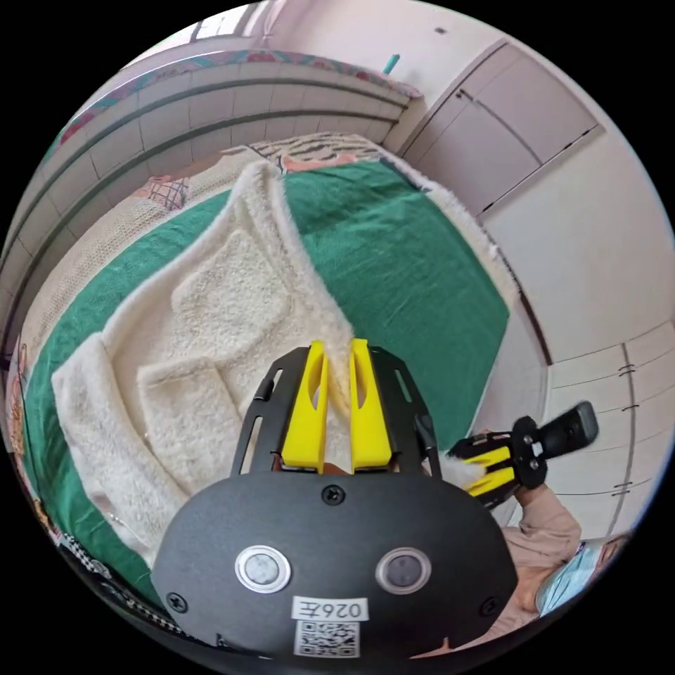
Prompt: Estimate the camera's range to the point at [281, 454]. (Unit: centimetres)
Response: 6.3 centimetres

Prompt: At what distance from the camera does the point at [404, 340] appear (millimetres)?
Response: 369 millimetres

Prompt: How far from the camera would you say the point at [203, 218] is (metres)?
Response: 0.279 metres

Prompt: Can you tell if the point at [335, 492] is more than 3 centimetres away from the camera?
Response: Yes

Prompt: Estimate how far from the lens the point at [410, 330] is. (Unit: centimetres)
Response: 37.9 centimetres

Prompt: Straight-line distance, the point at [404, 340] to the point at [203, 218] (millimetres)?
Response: 462 millimetres

